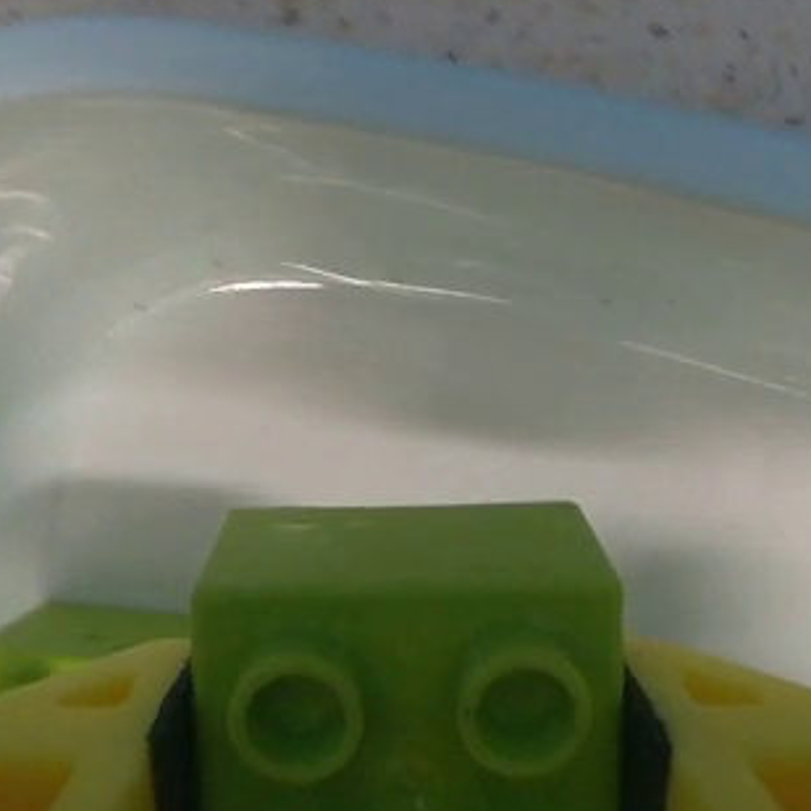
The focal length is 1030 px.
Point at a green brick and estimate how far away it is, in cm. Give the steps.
Position in the image: (405, 589)
Edges: (192, 715), (623, 715)
Span in pixels = 623 − 192 = 431 px
Real span ≈ 3.3 cm
Distance = focal length × real span / span in pixels = 1030 × 3.3 / 431 = 7.9 cm
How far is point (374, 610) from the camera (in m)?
0.08
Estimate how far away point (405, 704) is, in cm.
7.8
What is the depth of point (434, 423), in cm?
13.0
